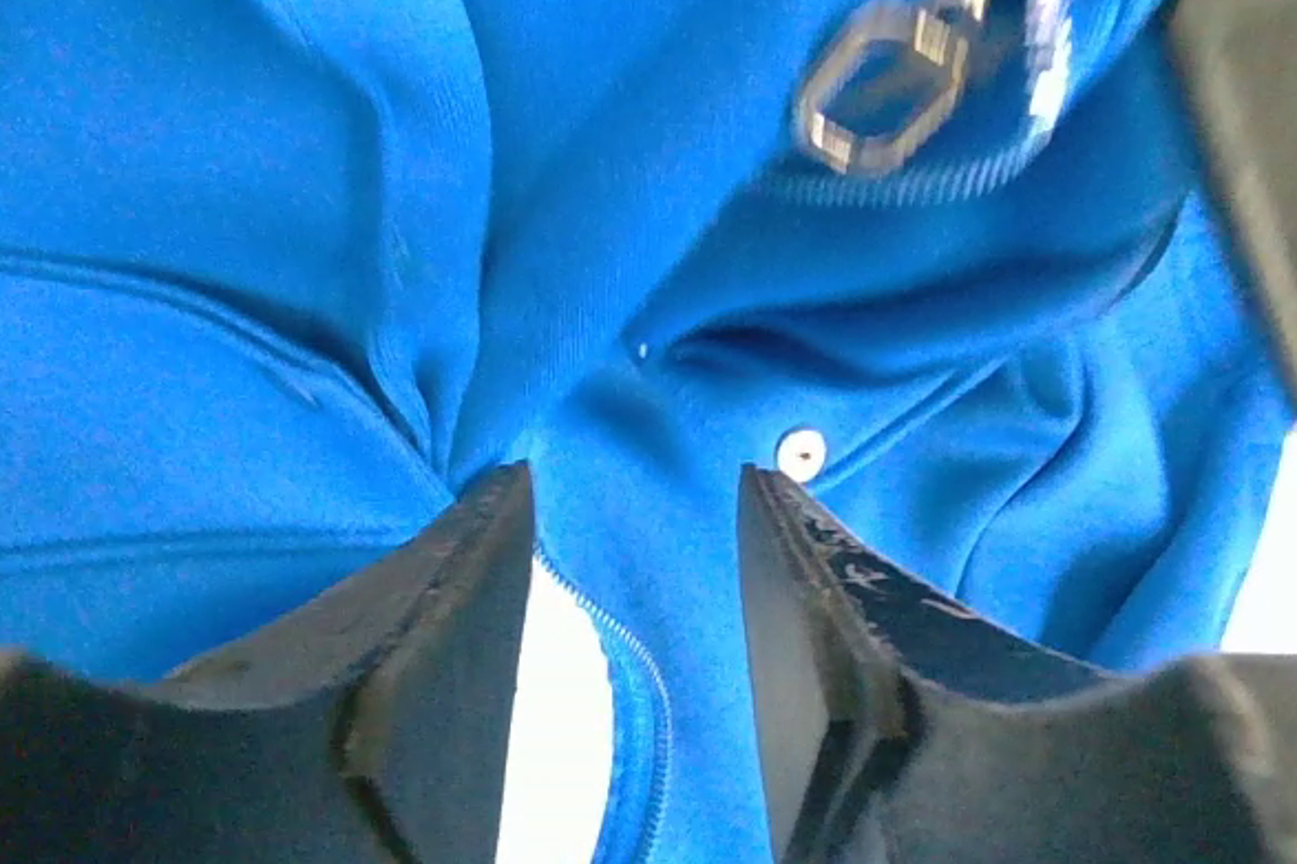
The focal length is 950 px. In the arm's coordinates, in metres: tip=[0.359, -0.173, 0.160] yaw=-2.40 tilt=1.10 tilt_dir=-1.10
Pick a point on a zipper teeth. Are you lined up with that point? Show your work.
Zipper teeth: pixel (663, 732)
Spot straight below the gripper: (413, 503)
Error right in the picture ~ 0.078 m
Error up in the picture ~ -0.069 m
Picture right, in the arm's axes = (cos(yaw), sin(yaw)) = (cos(-2.40), sin(-2.40)) = (-0.737, -0.675)
Picture up, in the arm's axes = (-sin(yaw), cos(yaw)) = (0.675, -0.737)
Move = error right * picture right + error up * picture up = 0.078 * (-0.737, -0.675) + (-0.069) * (0.675, -0.737) = (-0.104, -0.002) m
New position = tip + move = (0.359, -0.173) + (-0.104, -0.002) = (0.255, -0.175) m
Distance to move = sqrt((-0.104)**2 + (-0.002)**2) = 0.104 m
Lined up (within 0.02 m)? 0.104 >= 0.02, so no
